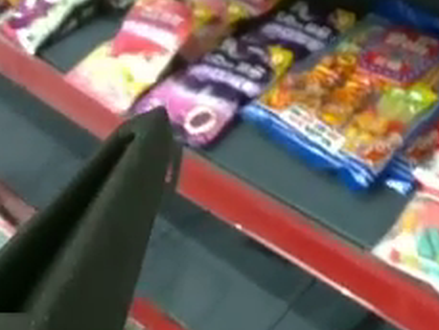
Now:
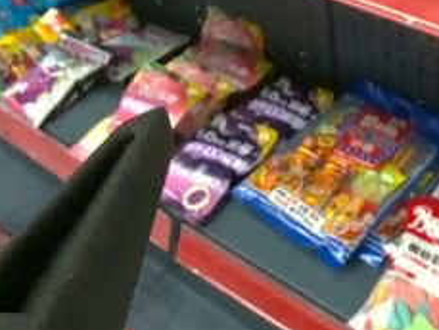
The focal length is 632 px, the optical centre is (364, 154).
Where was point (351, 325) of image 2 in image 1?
[376, 254]
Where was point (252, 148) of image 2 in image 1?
[264, 71]
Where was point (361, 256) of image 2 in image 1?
[386, 181]
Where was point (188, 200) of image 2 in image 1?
[191, 122]
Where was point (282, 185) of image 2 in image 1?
[297, 103]
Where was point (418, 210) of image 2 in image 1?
out of view
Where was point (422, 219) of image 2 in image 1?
out of view
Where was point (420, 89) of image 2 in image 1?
out of view
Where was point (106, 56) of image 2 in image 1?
out of view
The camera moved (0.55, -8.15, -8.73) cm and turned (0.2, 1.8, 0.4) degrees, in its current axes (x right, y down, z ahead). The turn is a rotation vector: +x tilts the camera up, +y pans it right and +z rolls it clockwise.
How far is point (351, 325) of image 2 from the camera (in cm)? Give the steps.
In image 1: (376, 254)
Lens distortion: small
With the camera's turn undone = (376, 254) rotated by (-0.2, -1.8, -0.4) degrees = (357, 256)
Disparity in y = 256 - 325 = -69 px
Pixels from centre = 256 - 154 = 102 px
Depth = (focal length · move down - pixels from centre · move ahead) / disparity = (632 · (-8.15) - 102 · (-8.73)) / (-69) = (-5150.8 - (-890.46)) / (-69) = -4260.34 / (-69) = 61.7 cm
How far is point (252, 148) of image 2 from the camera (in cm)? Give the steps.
In image 1: (264, 71)
Lens distortion: small
With the camera's turn undone = (264, 71) rotated by (-0.2, -1.8, -0.4) degrees = (243, 74)
Disparity in y = 74 - 148 = -74 px
Pixels from centre = 74 - 154 = -80 px
Depth = (focal length · move down - pixels from centre · move ahead) / disparity = (632 · (-8.15) - (-80) · (-8.73)) / (-74) = (-5150.8 - 698.4) / (-74) = -5849.2 / (-74) = 79.0 cm
